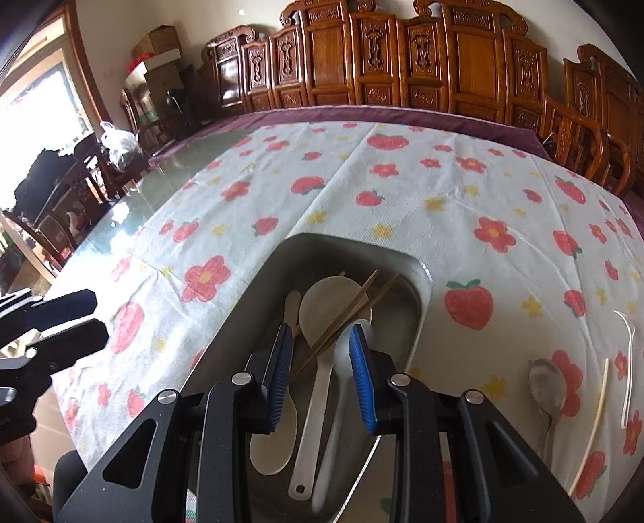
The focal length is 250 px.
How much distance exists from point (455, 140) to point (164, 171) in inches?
29.78

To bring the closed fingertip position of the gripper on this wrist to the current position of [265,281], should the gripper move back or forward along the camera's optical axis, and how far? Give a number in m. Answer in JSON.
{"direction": "forward", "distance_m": 0.058}

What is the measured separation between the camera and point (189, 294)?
254mm

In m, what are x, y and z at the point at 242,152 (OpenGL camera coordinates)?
(-0.177, 0.269, -0.495)

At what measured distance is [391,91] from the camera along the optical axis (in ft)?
2.850

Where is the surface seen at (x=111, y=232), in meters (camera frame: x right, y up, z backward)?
(-0.498, 0.093, -0.428)

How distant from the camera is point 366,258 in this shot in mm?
187

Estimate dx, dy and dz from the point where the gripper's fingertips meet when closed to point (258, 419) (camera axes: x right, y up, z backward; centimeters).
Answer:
(-2.0, -0.8, 6.6)

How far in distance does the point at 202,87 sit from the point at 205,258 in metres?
1.778

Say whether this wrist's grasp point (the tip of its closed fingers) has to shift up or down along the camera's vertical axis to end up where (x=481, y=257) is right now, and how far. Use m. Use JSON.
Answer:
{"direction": "up", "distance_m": 0.051}

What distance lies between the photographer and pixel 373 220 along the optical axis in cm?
27.4

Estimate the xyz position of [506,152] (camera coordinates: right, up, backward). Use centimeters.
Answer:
(37.0, 23.7, -34.6)

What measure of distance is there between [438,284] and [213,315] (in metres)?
0.218

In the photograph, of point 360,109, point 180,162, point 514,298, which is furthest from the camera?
point 360,109

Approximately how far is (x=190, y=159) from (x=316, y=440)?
28.36 inches

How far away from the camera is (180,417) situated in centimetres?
6.0

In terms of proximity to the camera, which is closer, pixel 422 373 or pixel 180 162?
pixel 422 373

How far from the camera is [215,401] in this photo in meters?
0.064

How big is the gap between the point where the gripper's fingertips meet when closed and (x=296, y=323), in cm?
7.3

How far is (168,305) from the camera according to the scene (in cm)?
25.0

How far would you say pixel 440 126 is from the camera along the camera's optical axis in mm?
691

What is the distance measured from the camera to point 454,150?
359 millimetres

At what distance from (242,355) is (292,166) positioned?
1.071 feet

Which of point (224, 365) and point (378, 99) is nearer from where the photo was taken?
point (224, 365)

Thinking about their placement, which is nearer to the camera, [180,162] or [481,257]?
[481,257]

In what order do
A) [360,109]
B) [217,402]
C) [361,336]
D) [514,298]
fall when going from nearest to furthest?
[217,402], [361,336], [514,298], [360,109]

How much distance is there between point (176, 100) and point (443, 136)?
1.634m
